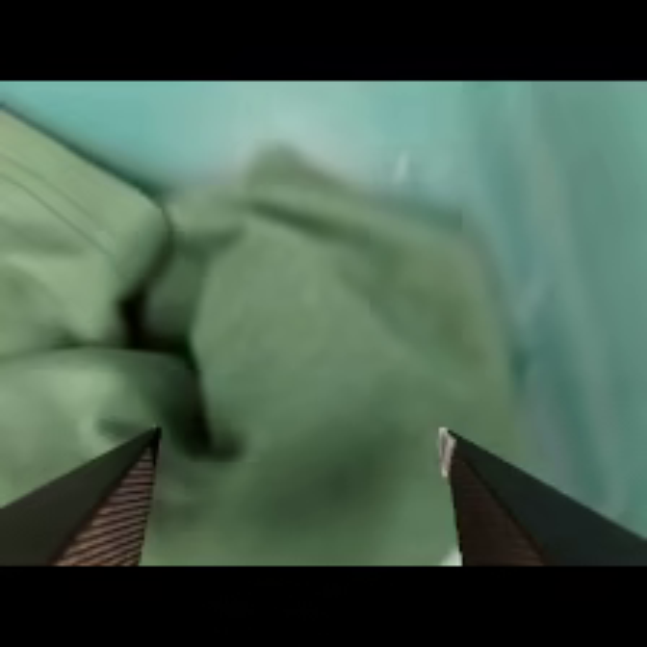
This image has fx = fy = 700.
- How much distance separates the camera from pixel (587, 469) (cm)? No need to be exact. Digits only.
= 24
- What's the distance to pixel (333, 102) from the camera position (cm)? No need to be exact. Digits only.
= 24
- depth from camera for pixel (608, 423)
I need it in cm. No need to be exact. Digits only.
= 24
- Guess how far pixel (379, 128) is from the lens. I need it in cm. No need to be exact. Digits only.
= 24
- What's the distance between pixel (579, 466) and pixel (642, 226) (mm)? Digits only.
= 84
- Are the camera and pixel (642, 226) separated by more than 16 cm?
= Yep
